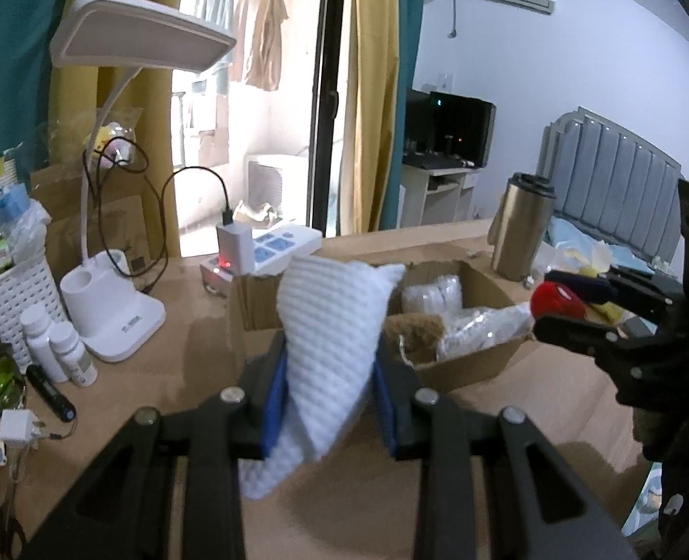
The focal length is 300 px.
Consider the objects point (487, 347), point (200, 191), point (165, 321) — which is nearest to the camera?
point (487, 347)

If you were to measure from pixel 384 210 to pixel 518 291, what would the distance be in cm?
86.1

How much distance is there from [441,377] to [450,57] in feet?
7.415

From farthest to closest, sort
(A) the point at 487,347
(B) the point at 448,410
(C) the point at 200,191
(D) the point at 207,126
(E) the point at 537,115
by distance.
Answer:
(C) the point at 200,191, (D) the point at 207,126, (E) the point at 537,115, (A) the point at 487,347, (B) the point at 448,410

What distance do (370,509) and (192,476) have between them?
0.551 feet

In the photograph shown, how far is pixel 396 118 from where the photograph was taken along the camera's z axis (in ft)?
3.284

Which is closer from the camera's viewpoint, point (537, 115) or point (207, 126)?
point (537, 115)

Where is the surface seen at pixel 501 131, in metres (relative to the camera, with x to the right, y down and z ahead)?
(1.135, -1.031, 1.679)

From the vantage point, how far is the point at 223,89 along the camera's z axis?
1.127m

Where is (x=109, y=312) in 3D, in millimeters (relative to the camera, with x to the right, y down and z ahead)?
(-250, 38, 238)

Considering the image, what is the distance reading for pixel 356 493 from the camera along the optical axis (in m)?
0.168

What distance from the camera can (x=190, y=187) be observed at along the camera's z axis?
201.2 cm

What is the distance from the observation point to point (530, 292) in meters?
0.407

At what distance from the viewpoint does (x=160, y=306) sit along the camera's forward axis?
0.949 feet

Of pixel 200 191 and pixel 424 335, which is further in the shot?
pixel 200 191

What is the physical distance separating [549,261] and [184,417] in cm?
54.0

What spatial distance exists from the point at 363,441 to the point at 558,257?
0.459 metres

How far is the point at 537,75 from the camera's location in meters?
1.339

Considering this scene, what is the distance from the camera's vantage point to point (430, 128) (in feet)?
5.423

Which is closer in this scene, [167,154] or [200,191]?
[167,154]

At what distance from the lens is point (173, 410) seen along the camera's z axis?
0.656ft

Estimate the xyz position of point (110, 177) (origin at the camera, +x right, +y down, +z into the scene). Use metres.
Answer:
(-0.270, -0.117, 0.244)

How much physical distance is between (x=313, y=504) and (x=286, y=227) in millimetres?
403
